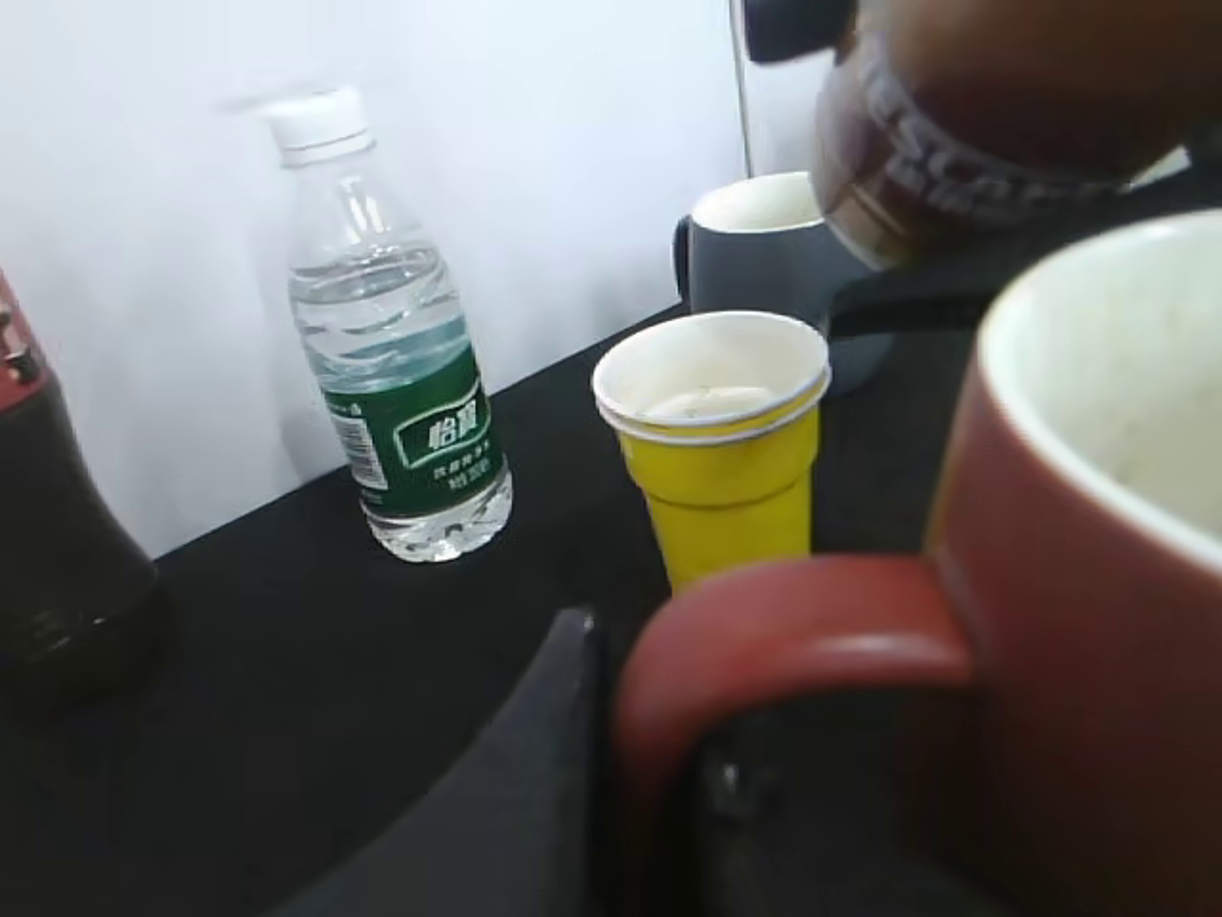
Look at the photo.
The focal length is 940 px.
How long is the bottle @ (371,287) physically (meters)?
0.17 m.
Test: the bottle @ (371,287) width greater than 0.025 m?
Yes.
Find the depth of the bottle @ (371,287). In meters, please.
0.33 m.
